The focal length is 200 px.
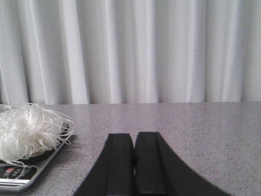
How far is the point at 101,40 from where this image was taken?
28.09 inches

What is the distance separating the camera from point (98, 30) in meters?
0.705

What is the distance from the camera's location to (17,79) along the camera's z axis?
2.492 ft

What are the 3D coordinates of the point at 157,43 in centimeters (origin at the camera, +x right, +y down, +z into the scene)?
(9.6, -16.9, 68.3)

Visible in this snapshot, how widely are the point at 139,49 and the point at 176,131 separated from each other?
32.7 centimetres

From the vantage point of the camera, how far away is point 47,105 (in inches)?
29.63

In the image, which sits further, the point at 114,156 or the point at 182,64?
the point at 182,64

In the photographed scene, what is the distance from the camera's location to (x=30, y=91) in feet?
2.592

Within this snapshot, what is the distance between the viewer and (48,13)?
2.291ft

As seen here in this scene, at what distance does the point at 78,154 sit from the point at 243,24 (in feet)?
2.063

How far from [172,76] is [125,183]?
67.5 cm

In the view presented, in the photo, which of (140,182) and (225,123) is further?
(225,123)

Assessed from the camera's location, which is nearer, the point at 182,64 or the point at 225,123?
the point at 225,123

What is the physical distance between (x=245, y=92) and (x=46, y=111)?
65.8cm

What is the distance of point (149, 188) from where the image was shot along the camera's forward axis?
0.230ft

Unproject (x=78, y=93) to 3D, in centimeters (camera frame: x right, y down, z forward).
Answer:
(-19.1, 0.0, 75.6)

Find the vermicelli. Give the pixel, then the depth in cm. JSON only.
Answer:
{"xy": [26, 132], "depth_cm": 34.4}

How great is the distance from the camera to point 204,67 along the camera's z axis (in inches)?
27.40
